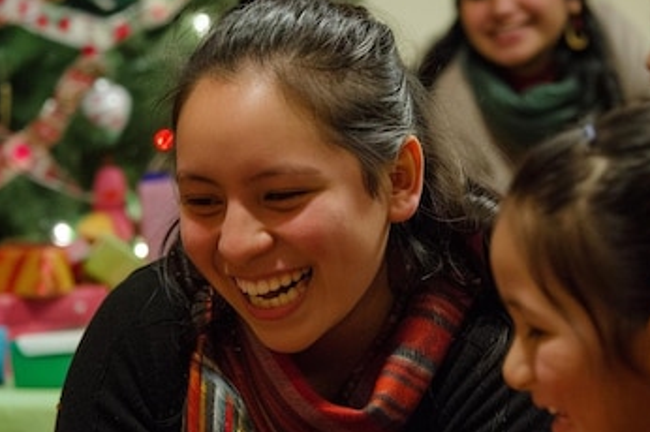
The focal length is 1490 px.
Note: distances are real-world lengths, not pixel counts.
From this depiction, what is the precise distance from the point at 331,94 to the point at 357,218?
13 centimetres

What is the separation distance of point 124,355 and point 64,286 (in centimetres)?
179

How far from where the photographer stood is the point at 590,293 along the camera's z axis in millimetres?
1078

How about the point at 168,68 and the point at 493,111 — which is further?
the point at 493,111

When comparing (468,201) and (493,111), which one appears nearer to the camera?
(468,201)

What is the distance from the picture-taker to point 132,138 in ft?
13.3

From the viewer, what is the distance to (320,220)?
5.06 feet

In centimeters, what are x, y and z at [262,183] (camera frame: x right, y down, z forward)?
(-6, -3, 153)

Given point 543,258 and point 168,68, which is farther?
point 168,68

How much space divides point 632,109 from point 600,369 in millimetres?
201

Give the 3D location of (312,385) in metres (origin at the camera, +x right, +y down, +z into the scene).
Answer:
(-0.01, 0.19, 1.66)

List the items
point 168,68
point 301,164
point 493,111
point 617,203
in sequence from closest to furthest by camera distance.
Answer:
point 617,203 → point 301,164 → point 168,68 → point 493,111

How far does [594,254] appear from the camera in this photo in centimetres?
107

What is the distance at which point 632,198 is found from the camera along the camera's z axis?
42.0 inches

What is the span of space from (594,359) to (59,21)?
10.1 feet

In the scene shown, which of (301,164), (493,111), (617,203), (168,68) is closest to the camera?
(617,203)

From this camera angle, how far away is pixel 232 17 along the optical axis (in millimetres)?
1700

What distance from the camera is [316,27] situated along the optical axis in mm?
1647

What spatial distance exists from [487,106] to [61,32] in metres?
1.19

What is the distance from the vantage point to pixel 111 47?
402 cm

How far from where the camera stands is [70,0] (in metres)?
4.11

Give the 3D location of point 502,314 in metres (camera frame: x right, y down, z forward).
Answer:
(0.20, 0.11, 1.70)

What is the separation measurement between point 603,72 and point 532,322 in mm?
2634
